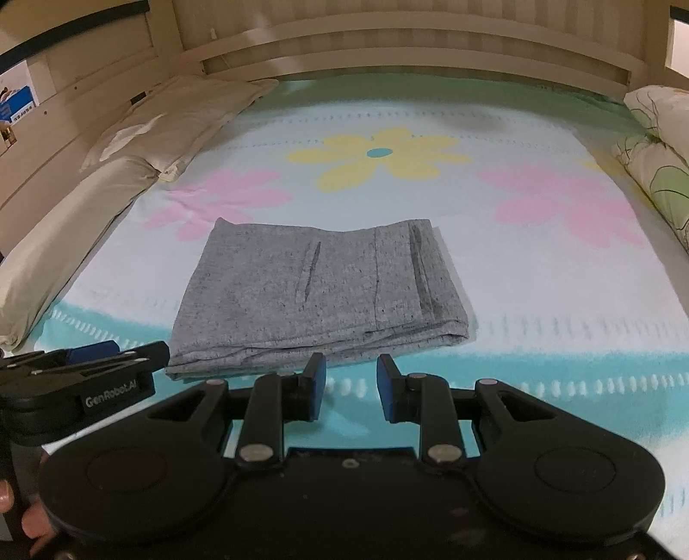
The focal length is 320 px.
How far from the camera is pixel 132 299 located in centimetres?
37.9

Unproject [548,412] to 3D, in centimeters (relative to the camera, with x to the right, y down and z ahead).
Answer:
(5.0, 3.2, 6.7)

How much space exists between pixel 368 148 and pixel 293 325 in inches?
17.32

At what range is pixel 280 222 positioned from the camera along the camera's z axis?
0.450 meters

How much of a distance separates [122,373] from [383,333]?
193mm

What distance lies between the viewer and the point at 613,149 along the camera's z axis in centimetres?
51.3

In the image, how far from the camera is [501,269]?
1.150 ft

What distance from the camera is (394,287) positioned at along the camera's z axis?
0.269 meters

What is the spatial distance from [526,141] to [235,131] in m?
0.720

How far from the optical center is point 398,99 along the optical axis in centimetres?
76.0

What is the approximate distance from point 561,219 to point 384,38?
0.870 meters

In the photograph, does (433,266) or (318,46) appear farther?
(318,46)

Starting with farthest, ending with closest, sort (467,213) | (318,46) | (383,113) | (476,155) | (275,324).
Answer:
(318,46)
(383,113)
(476,155)
(467,213)
(275,324)

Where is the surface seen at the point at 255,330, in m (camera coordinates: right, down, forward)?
(-0.082, 0.036, 0.257)

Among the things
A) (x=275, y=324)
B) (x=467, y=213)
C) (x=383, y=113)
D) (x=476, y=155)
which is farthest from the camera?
(x=383, y=113)

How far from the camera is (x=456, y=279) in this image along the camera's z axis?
1.144ft

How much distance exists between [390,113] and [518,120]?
0.325m

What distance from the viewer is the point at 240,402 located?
83 mm

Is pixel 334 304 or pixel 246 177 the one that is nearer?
pixel 334 304

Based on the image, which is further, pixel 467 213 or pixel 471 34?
pixel 471 34

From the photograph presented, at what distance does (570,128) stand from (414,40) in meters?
0.575

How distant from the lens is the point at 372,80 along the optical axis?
88.8 cm

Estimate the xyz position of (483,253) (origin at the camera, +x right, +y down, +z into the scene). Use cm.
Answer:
(15.7, -4.2, 36.9)
